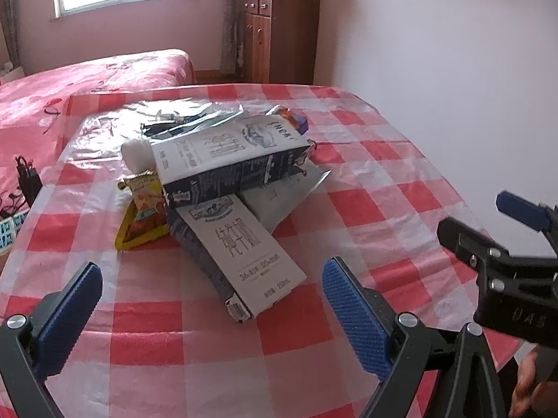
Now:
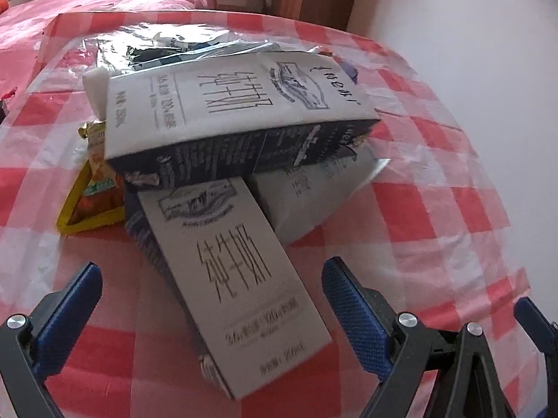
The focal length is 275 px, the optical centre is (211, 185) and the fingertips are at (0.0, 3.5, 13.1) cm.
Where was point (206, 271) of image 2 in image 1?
[223, 242]
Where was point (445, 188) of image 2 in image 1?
[392, 186]
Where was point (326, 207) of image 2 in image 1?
[290, 205]
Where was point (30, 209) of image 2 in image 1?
[89, 238]
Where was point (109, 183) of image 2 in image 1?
[152, 210]
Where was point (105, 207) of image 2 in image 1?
[150, 228]
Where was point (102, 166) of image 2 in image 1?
[147, 200]
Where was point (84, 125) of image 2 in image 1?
[122, 180]
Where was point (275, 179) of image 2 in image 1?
[255, 193]
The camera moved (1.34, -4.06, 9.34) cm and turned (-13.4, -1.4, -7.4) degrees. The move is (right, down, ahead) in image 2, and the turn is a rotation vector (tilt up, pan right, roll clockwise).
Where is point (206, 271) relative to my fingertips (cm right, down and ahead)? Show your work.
Match in image 1: (223, 242)
Lens distortion: small
Without the rotation = (223, 242) rotated by (13.4, 1.4, 7.4) degrees = (226, 179)
Shift in y = 179 − 271 = -92 px
Pixels from centre = 179 − 185 = -6 px
Depth = (focal length × move down − pixels from centre × move ahead) / shift = (275 × (-4.06) − (-6) × 9.34) / (-92) = (-1116.5 − (-56.04)) / (-92) = -1060.46 / (-92) = 11.5 cm
Right of the camera = (x − centre x) × depth / focal length = (206 − 211) × 11.5 / 275 = -0.2 cm
Down from the camera = (y − centre y) × depth / focal length = (271 − 185) × 11.5 / 275 = 3.6 cm
From the fingertips = (right, down, depth) − fingertips = (-0.2, 3.6, 11.5) − (0.0, 3.5, 13.1) = (-0.2, 0.1, -1.6) cm
Would the fingertips close on that exact spot? yes
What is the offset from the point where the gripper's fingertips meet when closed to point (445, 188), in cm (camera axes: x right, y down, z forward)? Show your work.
Match in image 1: (392, 186)
Lens distortion: too large to triangulate
Depth ≈ 20.1 cm
Right of the camera ≈ 23.4 cm
Down from the camera ≈ 0.3 cm
From the fingertips = (right, down, depth) − fingertips = (23.4, 0.3, 20.1) − (0.0, 3.5, 13.1) = (23.4, -3.2, 7.0) cm
Would the fingertips close on that exact spot? no
